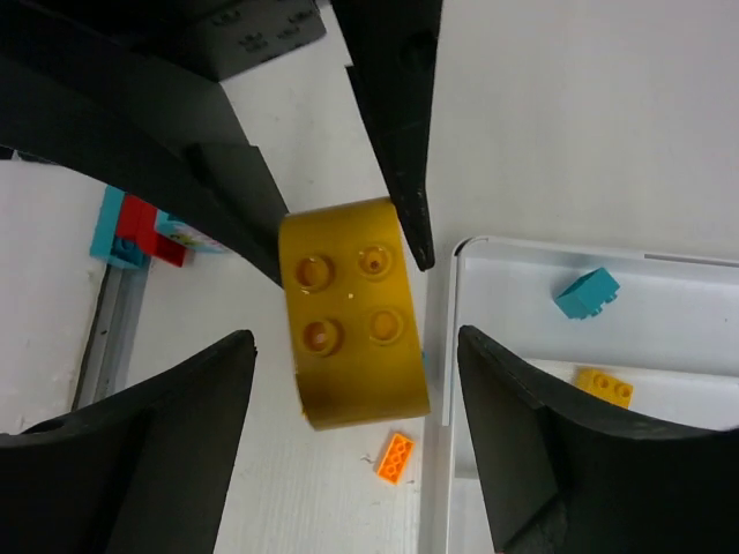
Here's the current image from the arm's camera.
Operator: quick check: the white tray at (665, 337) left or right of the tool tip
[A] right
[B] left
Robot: [A] right
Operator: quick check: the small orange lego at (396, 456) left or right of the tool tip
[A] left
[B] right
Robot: [B] right
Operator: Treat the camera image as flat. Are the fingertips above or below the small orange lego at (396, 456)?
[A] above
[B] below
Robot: [A] above
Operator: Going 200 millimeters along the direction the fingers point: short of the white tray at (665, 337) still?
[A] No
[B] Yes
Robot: [A] No
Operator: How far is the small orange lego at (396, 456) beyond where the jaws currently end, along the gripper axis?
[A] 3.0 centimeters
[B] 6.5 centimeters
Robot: [A] 3.0 centimeters
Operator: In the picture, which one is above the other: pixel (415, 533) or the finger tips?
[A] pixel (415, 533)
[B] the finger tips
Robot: [B] the finger tips
